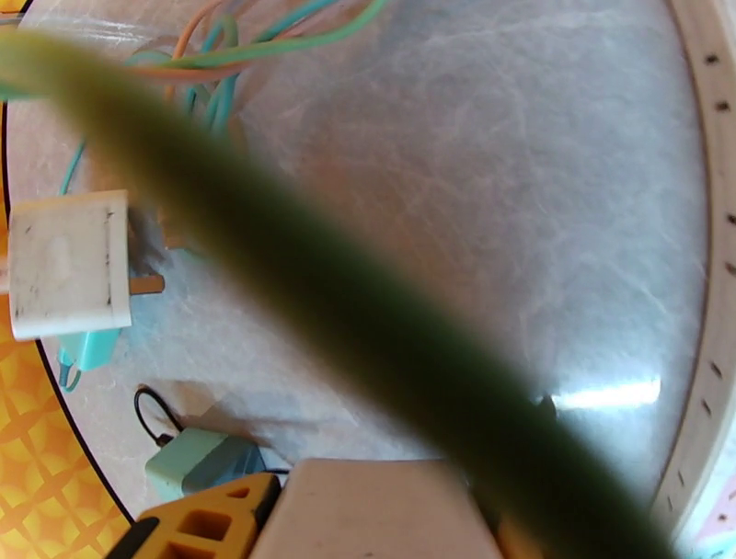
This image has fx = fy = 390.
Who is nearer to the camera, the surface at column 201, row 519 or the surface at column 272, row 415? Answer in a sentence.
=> The surface at column 201, row 519 is the nearer one.
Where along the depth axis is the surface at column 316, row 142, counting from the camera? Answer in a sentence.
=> The camera is 10.9cm from the surface at column 316, row 142.
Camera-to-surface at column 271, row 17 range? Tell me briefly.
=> 9.9cm from the camera.
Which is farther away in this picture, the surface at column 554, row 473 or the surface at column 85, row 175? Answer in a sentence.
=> The surface at column 85, row 175 is more distant.
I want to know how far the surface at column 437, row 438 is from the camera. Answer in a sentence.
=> Its depth is about 12.9cm.
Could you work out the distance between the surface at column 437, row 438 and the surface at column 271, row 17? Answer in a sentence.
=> My estimate is 15.6cm.
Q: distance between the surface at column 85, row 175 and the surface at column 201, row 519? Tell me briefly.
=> About 18.1cm.
